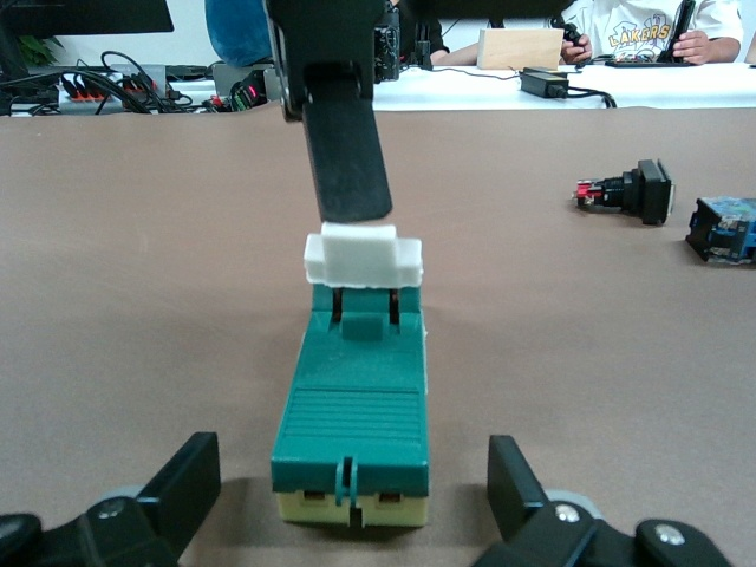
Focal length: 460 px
1. Actual length of the white toggle located at [363, 259], please. Use cm. Reply in plain English.
The object referred to as the white toggle located at [363, 259] is roughly 4.1 cm long.
2. How far should the jaws open to grab the white toggle located at [363, 259] (cm)? Reply in plain English.
In reality, the white toggle located at [363, 259] is 2.2 cm wide.
3. Roughly how far is the white toggle located at [363, 259] from the load switch located at [352, 403] in the actual scene (cm)? Reply in plain English.
Straight-line distance, the white toggle located at [363, 259] to the load switch located at [352, 403]: 4.8 cm.
4. The load switch located at [352, 403] — depth (cm)? Reply in plain English.
The camera sees the load switch located at [352, 403] at a depth of 14.0 cm.
5. Say the depth of the white toggle located at [363, 259]. Use cm. Reply in plain English.
From the lens, the white toggle located at [363, 259] is about 15.6 cm away.
